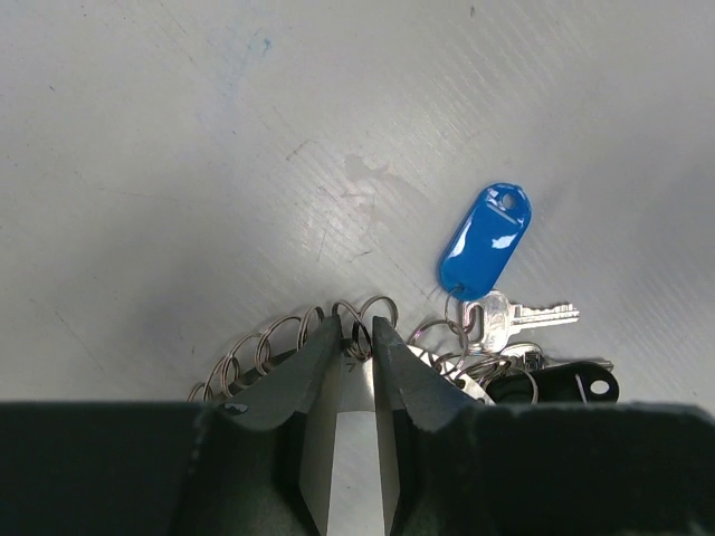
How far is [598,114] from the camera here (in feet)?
0.57

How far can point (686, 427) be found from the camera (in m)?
0.03

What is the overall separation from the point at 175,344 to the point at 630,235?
0.18 metres

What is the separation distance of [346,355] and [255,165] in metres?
0.07

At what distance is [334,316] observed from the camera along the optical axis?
14.8cm

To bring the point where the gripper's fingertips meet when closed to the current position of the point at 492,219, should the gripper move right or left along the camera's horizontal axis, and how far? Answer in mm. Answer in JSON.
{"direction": "right", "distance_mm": 51}

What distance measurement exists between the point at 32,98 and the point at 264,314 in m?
0.10

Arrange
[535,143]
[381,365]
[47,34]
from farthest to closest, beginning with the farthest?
[535,143], [47,34], [381,365]

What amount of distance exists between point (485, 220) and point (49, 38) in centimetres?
15.5

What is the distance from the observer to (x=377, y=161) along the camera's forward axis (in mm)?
158

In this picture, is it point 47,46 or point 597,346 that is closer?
point 47,46

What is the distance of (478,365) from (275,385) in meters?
0.10

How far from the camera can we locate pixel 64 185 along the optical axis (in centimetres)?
13.7

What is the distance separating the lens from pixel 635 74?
178 millimetres

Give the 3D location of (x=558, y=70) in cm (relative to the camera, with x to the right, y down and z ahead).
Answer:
(7.8, -8.0, 17.0)

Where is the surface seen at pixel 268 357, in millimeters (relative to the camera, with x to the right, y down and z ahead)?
(-32, 29, 153)

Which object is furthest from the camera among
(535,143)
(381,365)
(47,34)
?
(535,143)

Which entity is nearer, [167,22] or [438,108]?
[167,22]

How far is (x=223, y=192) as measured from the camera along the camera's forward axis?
0.15 m

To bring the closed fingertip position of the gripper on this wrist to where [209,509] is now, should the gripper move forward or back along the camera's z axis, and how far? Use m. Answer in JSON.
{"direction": "back", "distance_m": 0.107}

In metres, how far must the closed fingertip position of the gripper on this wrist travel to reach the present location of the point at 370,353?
0.02

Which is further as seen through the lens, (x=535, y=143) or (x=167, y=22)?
(x=535, y=143)

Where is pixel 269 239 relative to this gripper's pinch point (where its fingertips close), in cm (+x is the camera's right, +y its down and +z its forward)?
(-2.9, -2.9, 0.2)

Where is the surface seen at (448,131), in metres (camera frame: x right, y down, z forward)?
(0.033, -0.053, 0.163)

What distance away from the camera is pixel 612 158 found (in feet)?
0.58

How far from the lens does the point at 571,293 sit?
17.7 centimetres

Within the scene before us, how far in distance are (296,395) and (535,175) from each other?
134mm
